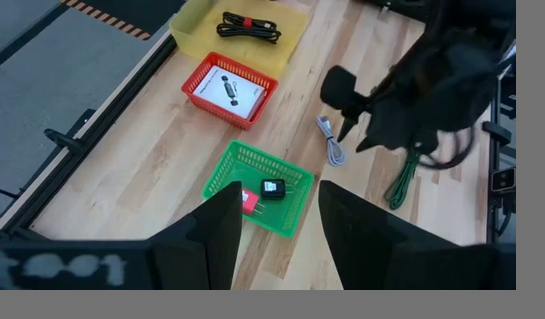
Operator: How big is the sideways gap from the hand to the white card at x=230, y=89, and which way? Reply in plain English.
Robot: The left-right offset of the white card at x=230, y=89 with respect to the end effector is 7.0 cm left.
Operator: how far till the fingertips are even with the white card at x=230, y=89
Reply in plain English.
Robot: For the fingertips to be even with the white card at x=230, y=89, the arm must advance 42.4 cm.
